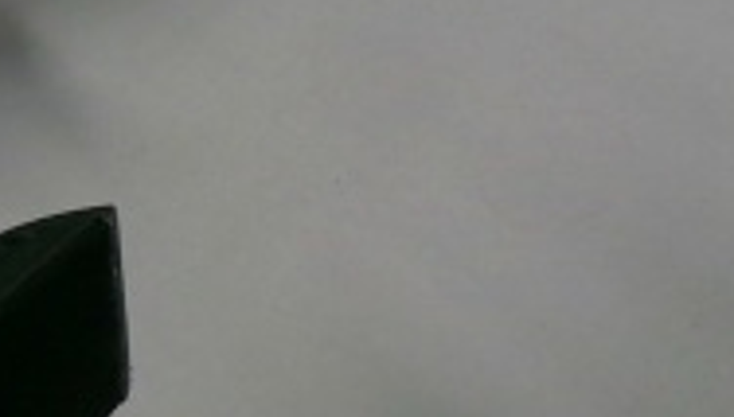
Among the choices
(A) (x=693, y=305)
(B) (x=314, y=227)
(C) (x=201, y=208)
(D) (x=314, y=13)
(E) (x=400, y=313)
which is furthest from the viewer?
(D) (x=314, y=13)

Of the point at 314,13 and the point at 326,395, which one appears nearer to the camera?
the point at 326,395

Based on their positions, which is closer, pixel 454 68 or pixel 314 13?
pixel 454 68

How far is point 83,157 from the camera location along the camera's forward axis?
28.5 centimetres

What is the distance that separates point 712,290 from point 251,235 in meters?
0.121

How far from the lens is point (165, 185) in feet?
0.862

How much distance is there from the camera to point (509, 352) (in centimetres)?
18.6

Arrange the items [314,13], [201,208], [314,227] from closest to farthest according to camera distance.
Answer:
[314,227] < [201,208] < [314,13]

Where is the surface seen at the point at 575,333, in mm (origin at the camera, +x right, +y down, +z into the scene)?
(46, 27, 184)

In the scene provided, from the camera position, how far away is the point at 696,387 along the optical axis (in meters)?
0.166

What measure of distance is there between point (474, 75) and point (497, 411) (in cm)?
10.7

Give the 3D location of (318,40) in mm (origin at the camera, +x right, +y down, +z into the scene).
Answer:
(-16, -56, 285)

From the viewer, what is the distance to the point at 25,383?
0.076m

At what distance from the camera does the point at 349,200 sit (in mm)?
232

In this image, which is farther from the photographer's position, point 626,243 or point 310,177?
point 310,177

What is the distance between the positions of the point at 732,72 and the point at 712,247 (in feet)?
0.188

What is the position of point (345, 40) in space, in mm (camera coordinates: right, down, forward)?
(-6, -56, 280)

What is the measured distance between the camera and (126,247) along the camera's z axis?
9.88 inches

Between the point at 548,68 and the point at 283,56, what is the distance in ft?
0.305

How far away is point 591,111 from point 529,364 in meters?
0.077

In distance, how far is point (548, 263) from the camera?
0.197 meters

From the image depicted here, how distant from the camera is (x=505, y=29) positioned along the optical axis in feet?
0.842

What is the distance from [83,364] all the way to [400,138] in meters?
0.164
